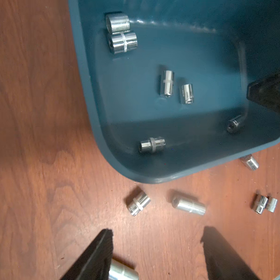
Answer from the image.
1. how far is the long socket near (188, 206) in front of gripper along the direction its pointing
Approximately 3.3 in.
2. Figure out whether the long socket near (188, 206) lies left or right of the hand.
Right.
